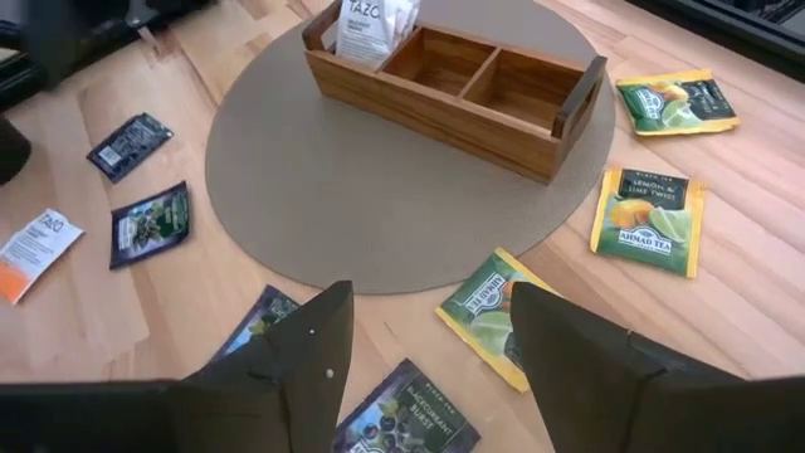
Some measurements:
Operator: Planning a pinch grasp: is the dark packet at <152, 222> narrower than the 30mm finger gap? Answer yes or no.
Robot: No
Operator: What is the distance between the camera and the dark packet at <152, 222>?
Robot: 364mm
